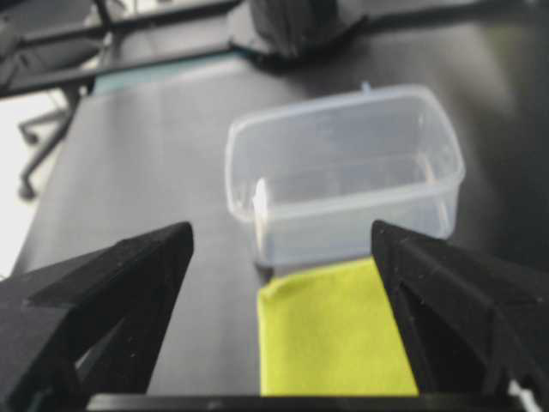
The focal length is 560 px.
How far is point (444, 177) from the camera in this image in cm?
47.3

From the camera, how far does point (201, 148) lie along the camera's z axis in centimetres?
62.2

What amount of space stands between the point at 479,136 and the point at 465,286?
502 millimetres

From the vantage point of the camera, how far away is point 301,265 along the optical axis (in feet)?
1.574

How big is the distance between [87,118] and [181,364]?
0.385 meters

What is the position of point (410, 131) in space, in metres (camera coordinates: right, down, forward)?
(0.133, -0.079, 0.533)

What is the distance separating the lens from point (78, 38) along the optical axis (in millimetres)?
861

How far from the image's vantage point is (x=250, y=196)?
54.1 centimetres

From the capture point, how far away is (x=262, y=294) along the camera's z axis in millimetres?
466

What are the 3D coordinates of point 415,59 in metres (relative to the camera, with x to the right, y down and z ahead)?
(0.171, -0.183, 0.661)

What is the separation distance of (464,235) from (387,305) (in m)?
0.102

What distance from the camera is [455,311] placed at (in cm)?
9.7

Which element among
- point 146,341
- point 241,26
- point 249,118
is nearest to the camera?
point 146,341

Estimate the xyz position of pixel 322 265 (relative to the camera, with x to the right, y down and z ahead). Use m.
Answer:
(0.044, 0.044, 0.478)

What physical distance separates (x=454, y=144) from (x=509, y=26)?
1.034ft

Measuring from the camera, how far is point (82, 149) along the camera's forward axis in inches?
25.93

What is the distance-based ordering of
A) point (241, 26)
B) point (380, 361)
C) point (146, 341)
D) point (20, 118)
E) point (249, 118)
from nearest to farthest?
point (146, 341) < point (380, 361) < point (249, 118) < point (241, 26) < point (20, 118)

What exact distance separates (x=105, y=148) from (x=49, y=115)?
129.6 centimetres

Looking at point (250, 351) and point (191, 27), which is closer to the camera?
point (250, 351)

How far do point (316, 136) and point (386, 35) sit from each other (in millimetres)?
242

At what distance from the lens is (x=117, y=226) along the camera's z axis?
0.564 m

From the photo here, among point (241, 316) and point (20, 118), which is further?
point (20, 118)
